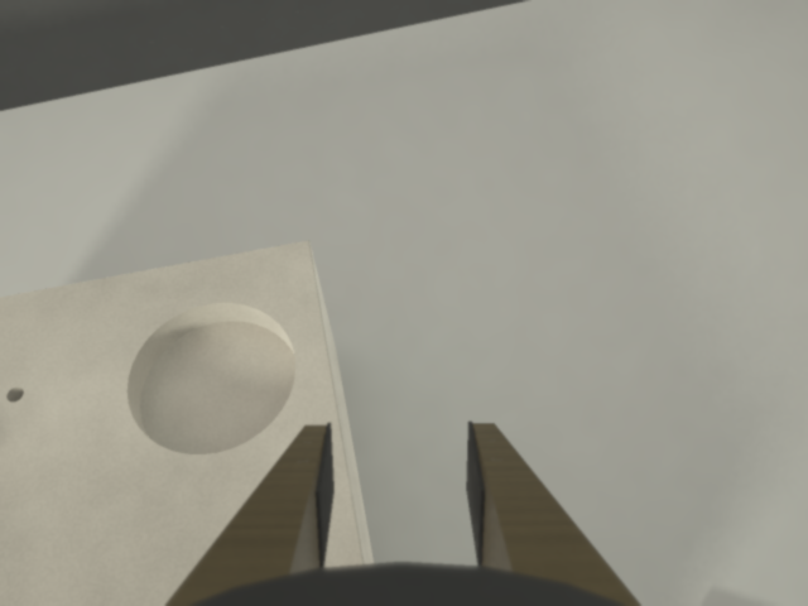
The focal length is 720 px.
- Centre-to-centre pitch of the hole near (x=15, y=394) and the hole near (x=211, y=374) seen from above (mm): 56 millimeters
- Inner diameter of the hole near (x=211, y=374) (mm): 48 millimeters
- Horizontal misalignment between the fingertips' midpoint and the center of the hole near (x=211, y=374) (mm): 68 millimeters
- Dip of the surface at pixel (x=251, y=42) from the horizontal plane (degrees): 90 degrees
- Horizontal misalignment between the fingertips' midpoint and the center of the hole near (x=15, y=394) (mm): 116 millimeters
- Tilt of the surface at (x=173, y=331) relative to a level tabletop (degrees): 90 degrees
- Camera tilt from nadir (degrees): 32 degrees
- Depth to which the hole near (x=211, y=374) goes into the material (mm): 11 millimeters
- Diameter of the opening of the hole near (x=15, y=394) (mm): 5 millimeters
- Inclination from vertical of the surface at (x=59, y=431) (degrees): 90 degrees
